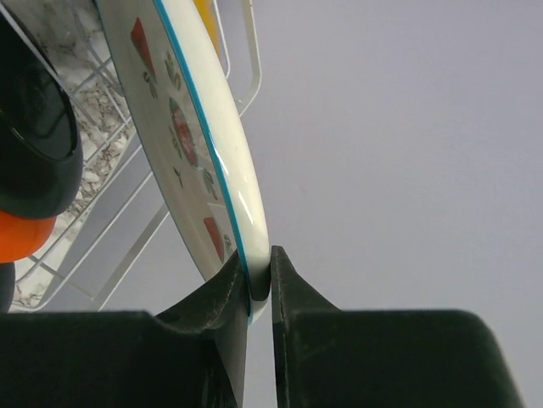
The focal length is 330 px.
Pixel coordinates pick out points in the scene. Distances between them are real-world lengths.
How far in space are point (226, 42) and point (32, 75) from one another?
28.9cm

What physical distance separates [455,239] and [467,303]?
63 mm

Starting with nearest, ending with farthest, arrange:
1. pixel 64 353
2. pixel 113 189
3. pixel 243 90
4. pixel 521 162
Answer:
pixel 64 353
pixel 521 162
pixel 113 189
pixel 243 90

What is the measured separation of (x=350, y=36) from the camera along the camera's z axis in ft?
1.359

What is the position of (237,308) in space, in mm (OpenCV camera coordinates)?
(-9, 24, 79)

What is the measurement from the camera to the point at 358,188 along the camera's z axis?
1.205 ft

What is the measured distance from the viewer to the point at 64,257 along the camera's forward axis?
36.7 centimetres

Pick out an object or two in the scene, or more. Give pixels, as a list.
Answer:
- red-wedged plate (182, 127)

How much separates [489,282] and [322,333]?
35.5cm

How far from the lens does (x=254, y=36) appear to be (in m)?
0.321

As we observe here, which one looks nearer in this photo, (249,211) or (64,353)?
(64,353)

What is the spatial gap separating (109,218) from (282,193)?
21.4 cm

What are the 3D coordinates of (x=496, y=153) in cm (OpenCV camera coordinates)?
(23.3, -5.5, 34.4)

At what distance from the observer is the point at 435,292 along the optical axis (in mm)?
326

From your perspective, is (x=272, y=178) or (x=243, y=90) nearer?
(x=272, y=178)

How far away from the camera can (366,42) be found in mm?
408

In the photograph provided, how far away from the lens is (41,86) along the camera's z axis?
219 mm

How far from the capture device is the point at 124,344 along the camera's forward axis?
3.2 centimetres
